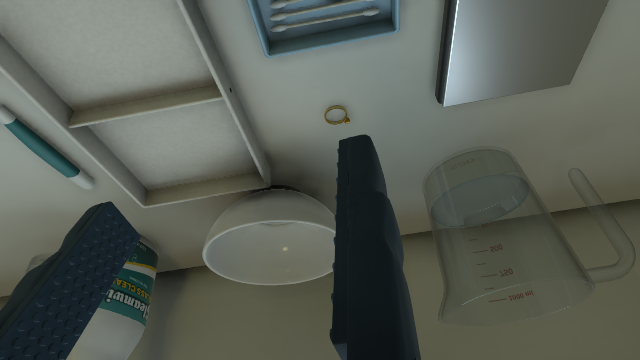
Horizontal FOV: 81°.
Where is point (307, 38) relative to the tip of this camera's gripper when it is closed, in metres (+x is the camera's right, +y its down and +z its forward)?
(-0.018, -0.092, 0.122)

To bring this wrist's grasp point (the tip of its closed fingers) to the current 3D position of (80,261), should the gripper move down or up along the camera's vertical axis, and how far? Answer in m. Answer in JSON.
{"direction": "down", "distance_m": 0.035}

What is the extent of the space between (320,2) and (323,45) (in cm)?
2.6

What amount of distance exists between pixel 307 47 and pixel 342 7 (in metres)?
0.034

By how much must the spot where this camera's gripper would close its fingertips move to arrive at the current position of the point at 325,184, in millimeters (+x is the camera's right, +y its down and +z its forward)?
(-3, 10, 273)

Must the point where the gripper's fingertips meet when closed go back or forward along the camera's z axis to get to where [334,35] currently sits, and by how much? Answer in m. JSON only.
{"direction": "forward", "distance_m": 0.119}

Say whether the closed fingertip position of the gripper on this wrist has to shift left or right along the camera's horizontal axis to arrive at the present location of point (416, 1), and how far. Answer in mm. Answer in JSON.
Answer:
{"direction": "right", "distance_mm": 55}

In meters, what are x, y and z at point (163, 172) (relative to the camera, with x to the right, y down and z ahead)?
(-0.151, -0.007, 0.362)

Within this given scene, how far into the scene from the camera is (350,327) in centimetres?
7.0

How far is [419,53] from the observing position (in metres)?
0.285

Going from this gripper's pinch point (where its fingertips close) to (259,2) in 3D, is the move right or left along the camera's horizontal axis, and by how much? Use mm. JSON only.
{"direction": "left", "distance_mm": 48}

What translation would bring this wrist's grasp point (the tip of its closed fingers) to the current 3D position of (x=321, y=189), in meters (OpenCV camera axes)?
(-0.008, 0.016, 0.280)

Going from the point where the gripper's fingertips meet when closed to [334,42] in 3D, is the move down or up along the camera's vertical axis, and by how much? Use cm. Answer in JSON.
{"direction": "up", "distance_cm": 8.6}

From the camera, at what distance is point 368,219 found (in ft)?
0.303

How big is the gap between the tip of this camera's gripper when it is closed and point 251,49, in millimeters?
170

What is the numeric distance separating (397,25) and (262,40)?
0.089 meters

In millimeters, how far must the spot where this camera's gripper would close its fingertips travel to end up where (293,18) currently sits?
155

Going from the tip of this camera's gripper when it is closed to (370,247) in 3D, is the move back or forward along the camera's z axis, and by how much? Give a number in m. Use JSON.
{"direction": "back", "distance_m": 0.052}

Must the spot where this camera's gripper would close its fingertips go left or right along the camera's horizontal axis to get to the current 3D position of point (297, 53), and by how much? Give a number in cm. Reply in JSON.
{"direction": "left", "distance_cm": 2.6}

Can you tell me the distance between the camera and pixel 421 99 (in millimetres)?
322
